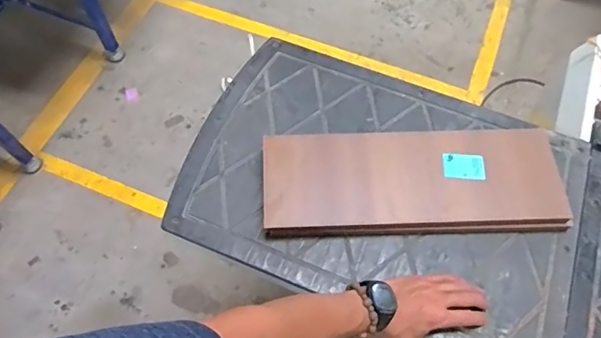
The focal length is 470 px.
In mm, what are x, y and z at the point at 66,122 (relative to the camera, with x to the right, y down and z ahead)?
(-825, -162, 1647)

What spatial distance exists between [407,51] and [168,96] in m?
0.94

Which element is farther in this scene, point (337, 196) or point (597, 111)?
point (597, 111)

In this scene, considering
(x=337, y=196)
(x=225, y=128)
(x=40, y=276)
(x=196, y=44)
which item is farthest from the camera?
(x=196, y=44)

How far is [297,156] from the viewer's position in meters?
0.70

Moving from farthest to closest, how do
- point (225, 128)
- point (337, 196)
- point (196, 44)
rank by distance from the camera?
point (196, 44)
point (225, 128)
point (337, 196)

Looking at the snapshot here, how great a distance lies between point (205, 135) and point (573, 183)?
0.58 metres

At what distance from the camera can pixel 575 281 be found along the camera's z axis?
0.66 m

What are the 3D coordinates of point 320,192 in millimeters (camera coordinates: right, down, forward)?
(29, 34, 674)

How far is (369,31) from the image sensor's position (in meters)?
1.89

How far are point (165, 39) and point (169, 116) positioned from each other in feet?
1.20

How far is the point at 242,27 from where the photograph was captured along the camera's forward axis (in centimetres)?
182.4

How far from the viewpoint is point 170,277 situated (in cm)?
141.2

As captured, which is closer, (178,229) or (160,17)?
(178,229)

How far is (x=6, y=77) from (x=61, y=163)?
0.39 m

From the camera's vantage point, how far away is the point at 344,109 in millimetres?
780

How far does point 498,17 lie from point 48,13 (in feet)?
5.69

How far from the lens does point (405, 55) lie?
184.8 cm

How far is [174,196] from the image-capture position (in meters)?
0.70

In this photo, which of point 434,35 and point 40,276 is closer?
point 40,276

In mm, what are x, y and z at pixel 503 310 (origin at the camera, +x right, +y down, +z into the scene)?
(279, 194, 641)

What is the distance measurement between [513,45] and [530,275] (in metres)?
1.45

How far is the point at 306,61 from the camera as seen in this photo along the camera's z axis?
82.2 centimetres
